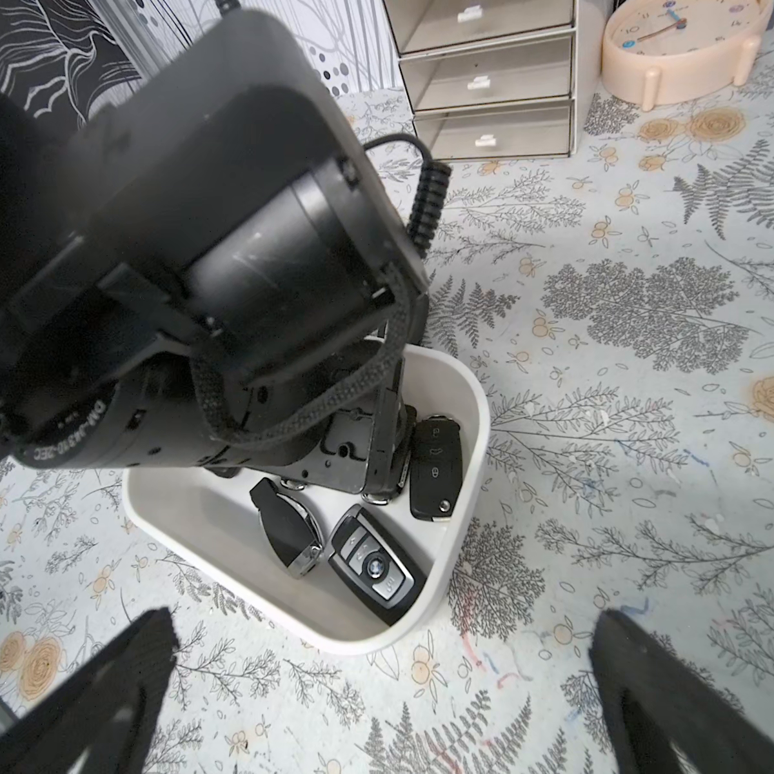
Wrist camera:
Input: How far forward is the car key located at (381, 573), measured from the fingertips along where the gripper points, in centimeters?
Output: 12.4 centimeters
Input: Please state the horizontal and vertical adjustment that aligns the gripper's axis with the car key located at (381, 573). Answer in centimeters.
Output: 0.1 centimeters to the left, then 12.2 centimeters down
